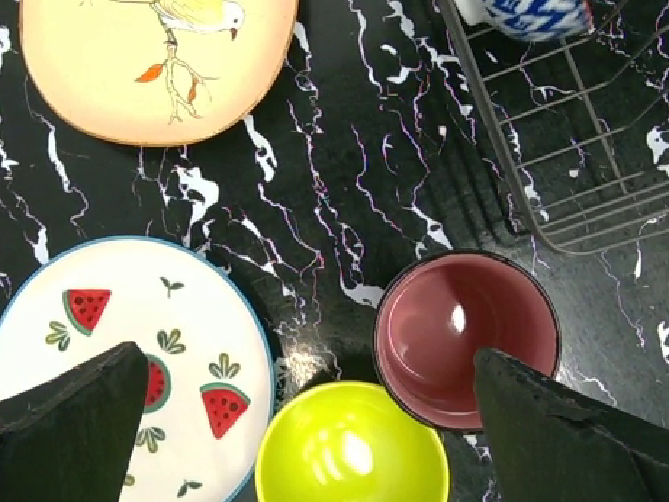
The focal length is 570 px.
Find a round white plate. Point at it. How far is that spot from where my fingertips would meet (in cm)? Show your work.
Where the fingertips would meet: at (311, 356), depth ≈ 14.9 cm
Round white plate: at (108, 292), depth ≈ 39.6 cm
Ahead = object depth − fingertip depth = 39.6 − 14.9 = 24.7 cm
Right of the fingertips ≈ -14.6 cm
Down from the fingertips ≈ -1.2 cm
Total distance = √(ahead² + right² + down²) = √(24.7² + (-14.6)² + (-1.2)²) = 28.7 cm
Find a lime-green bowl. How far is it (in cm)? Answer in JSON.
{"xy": [350, 472], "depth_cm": 36.4}
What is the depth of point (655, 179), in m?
0.365
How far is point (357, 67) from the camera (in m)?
0.390
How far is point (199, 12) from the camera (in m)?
0.395
